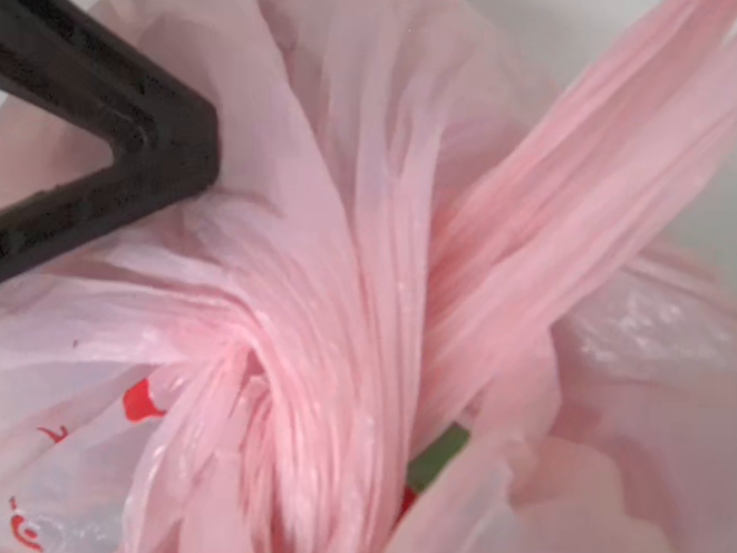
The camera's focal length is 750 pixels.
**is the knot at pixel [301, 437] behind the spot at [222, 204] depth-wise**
no

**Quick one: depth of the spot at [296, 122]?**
Close to 0.128 meters.

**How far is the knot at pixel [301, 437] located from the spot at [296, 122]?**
approx 0.051 meters

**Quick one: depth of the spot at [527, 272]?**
Approximately 0.123 meters.

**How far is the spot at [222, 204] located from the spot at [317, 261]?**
0.022 meters or so.

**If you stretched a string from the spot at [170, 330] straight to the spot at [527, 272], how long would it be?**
Just about 0.059 meters.

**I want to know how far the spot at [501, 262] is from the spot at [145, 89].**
Around 0.064 meters, point to point.

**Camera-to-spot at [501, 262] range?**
Estimated at 0.123 meters.

